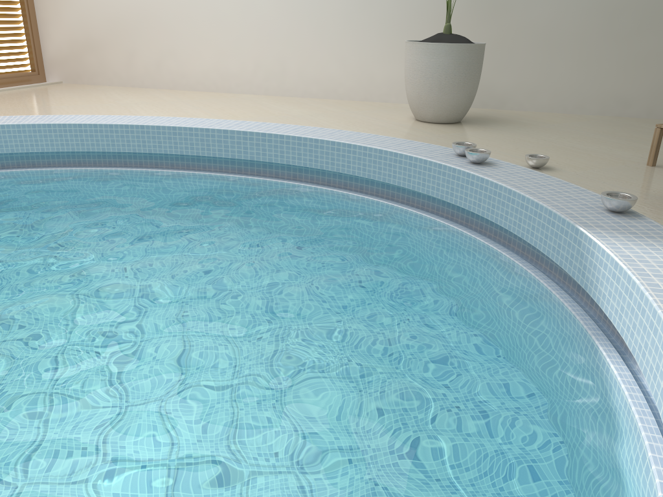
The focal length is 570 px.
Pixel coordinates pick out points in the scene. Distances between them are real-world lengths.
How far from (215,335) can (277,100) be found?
4308mm

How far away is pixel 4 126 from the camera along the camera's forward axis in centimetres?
397

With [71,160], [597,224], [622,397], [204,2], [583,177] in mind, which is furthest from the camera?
[204,2]

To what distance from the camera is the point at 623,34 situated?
5194 mm

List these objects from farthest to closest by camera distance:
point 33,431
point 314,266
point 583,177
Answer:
point 583,177 → point 314,266 → point 33,431

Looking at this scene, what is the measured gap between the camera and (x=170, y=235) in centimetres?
299

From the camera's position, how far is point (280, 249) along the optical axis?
284 cm

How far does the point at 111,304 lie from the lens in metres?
2.26

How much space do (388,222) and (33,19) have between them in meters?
5.72

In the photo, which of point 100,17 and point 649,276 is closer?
point 649,276

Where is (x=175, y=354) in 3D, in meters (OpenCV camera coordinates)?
(-0.53, 0.36, 1.94)

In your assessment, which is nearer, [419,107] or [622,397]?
[622,397]

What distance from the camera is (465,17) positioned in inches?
216

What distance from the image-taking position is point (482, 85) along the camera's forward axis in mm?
5674

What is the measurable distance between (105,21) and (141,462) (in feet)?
20.6

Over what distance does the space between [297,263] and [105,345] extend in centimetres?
97

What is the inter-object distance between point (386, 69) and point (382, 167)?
8.87ft

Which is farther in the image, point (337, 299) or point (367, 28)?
point (367, 28)

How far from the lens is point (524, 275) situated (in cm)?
261

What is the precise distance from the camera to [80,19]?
6.60 m

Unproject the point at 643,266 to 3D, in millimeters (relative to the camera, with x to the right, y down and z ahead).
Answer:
(1021, 58, 1876)

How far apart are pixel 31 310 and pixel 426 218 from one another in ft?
6.83

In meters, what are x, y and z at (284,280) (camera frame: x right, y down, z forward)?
(-0.20, 0.14, 2.51)
